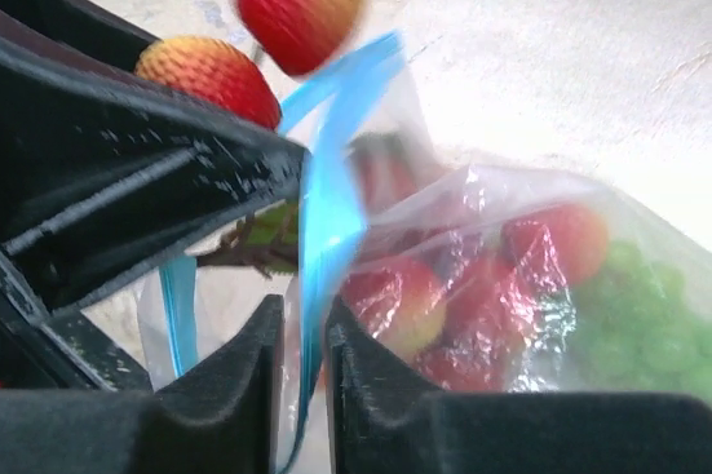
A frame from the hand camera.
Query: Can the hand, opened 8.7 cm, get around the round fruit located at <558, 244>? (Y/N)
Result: Y.
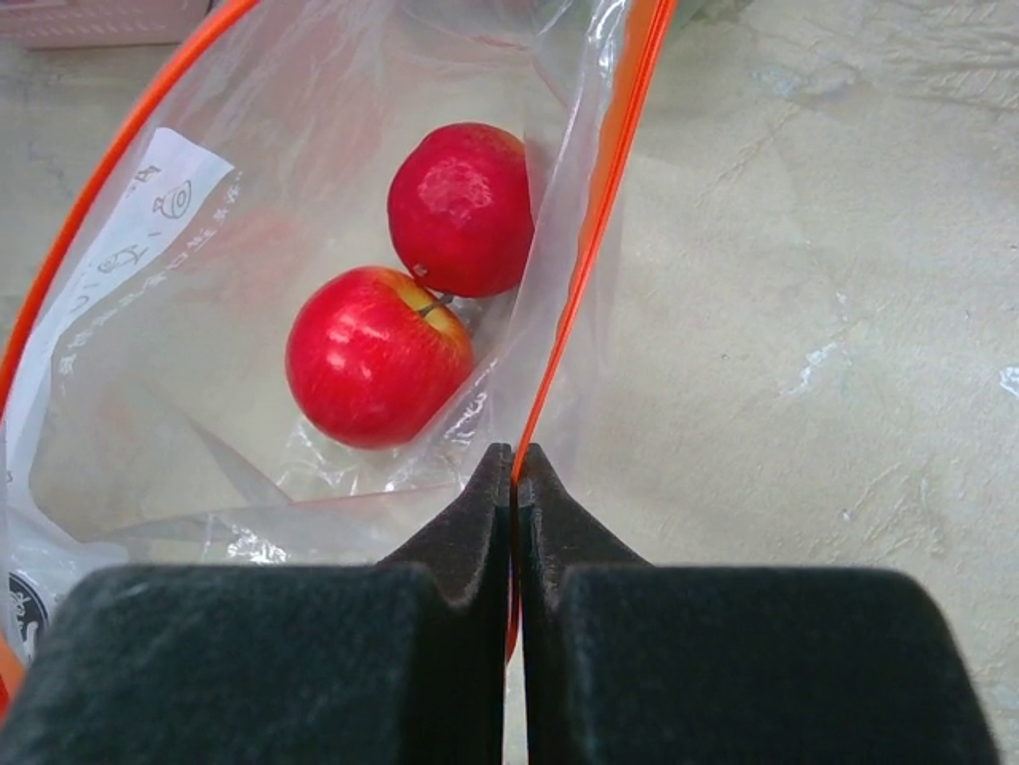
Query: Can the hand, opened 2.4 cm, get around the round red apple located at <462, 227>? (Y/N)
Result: N.
